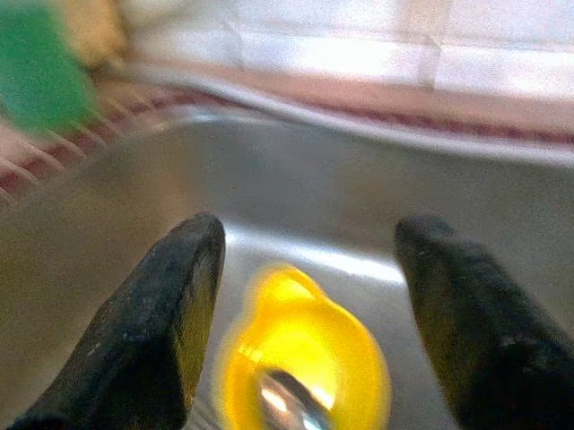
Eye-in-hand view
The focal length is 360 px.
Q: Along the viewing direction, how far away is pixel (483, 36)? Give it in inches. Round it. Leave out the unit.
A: 12
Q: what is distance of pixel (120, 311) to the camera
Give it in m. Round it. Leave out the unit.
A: 0.06
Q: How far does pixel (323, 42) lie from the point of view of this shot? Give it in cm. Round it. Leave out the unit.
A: 35
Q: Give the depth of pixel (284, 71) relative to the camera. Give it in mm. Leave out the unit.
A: 382
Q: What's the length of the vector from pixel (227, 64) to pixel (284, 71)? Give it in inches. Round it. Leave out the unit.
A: 3
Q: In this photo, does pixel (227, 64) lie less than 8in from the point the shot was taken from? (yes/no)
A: no
